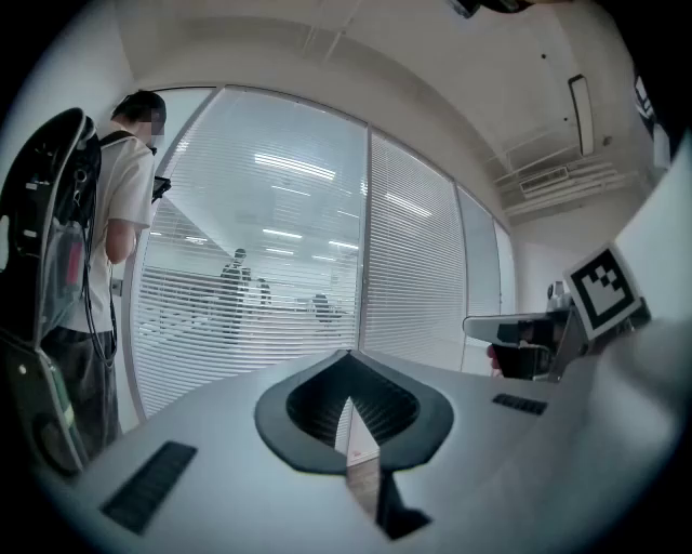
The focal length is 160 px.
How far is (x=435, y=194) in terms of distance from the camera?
1.03 m

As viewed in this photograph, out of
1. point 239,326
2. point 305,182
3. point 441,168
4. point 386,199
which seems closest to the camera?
point 239,326

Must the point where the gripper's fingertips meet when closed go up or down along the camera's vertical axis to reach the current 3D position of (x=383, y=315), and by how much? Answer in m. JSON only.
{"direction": "down", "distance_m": 0.140}

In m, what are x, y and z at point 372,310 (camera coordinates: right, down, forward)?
(0.123, 0.160, 0.750)

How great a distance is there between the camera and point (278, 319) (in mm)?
581

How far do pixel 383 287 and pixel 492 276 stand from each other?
135.6 centimetres

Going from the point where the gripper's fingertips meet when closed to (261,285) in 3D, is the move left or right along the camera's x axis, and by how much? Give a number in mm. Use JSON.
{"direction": "left", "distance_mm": 324}

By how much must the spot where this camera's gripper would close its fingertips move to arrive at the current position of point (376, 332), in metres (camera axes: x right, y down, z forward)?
(0.138, 0.219, 0.641)

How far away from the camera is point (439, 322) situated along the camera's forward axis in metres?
0.94

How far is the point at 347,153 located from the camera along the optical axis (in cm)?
76.8

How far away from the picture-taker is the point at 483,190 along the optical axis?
4.658 ft

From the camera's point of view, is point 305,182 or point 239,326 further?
point 305,182

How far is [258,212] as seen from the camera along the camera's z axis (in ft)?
1.88

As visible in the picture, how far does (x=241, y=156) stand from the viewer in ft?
1.76

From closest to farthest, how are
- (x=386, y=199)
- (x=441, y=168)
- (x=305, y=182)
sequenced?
(x=305, y=182) → (x=386, y=199) → (x=441, y=168)

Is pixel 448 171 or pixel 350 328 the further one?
pixel 448 171

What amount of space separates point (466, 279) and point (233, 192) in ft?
4.98

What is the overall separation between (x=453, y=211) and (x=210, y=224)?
1524 millimetres

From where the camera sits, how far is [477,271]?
3.805ft

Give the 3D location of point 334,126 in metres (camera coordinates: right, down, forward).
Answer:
(-0.068, -0.872, 0.749)

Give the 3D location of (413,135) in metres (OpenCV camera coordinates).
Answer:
(0.541, -1.130, 1.018)

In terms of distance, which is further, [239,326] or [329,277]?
[329,277]

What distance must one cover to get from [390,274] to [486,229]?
1357mm

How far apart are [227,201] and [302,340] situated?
2.030 feet

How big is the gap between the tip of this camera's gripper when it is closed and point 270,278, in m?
0.56

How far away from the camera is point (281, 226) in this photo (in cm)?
60.9

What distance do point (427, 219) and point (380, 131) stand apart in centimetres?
69.1
